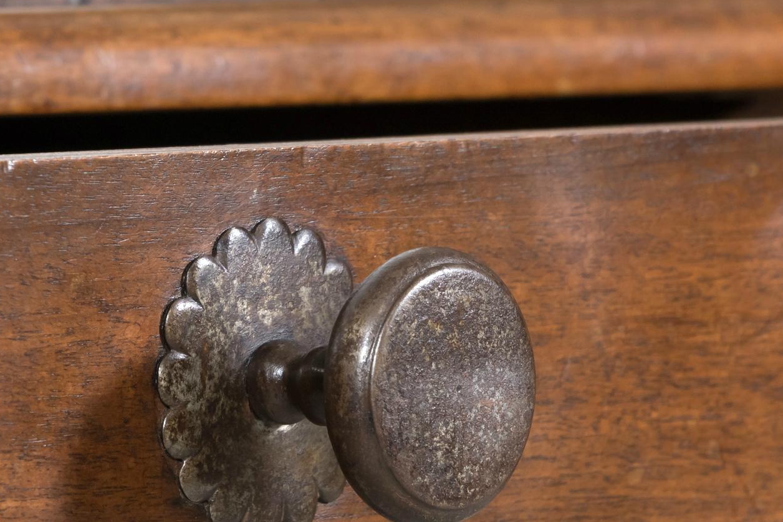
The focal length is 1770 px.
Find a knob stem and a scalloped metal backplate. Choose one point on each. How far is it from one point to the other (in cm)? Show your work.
Knob stem: at (287, 383), depth ~ 26.7 cm
Scalloped metal backplate: at (214, 378), depth ~ 27.2 cm
Offset in the image plane ~ 1.1 cm
Depth offset = 27.2 - 26.7 = 0.5 cm
Straight-line distance = sqrt(offset in the image plane**2 + depth offset**2) = sqrt(1.1**2 + 0.5**2) = 1.2 cm
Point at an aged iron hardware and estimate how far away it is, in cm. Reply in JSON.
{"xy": [341, 383], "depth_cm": 25.0}
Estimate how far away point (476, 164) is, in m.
0.282
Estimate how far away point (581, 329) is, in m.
0.295
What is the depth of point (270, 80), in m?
0.272
